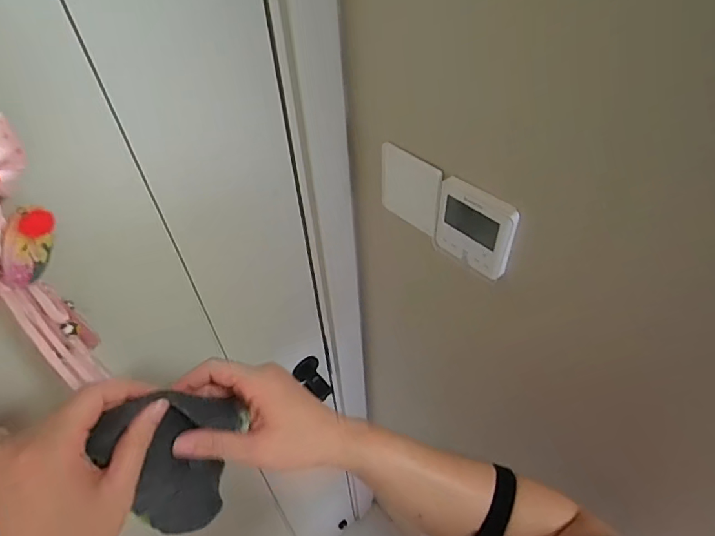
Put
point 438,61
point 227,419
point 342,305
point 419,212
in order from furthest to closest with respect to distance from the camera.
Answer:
point 342,305, point 438,61, point 419,212, point 227,419

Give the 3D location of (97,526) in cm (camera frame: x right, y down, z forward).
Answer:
(-16.1, 16.1, 29.2)

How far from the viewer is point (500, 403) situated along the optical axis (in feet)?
1.974

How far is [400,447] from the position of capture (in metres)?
0.406

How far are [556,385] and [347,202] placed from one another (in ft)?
1.150

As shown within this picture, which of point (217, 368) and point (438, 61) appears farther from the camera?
point (438, 61)

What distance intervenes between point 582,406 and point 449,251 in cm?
22.9

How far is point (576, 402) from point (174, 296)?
0.490m

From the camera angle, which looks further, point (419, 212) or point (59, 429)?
point (419, 212)

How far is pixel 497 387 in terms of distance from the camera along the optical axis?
0.599m

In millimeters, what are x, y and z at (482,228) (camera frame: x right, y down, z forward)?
(124, -39, 437)

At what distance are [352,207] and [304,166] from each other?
4.93 inches

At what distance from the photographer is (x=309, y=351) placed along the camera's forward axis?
0.780 m

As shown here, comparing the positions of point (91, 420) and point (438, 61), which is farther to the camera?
point (438, 61)

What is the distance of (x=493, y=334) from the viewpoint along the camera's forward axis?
571mm

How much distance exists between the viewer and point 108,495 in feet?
0.992

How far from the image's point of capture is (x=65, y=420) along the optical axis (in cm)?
29.2

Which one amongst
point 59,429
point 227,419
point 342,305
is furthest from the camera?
point 342,305

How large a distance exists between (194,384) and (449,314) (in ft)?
1.180

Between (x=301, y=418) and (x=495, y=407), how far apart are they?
0.332 metres

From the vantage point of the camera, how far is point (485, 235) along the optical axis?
0.438 meters

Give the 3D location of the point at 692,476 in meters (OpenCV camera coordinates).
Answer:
(0.314, 0.195, 0.405)

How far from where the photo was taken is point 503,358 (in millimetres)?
573
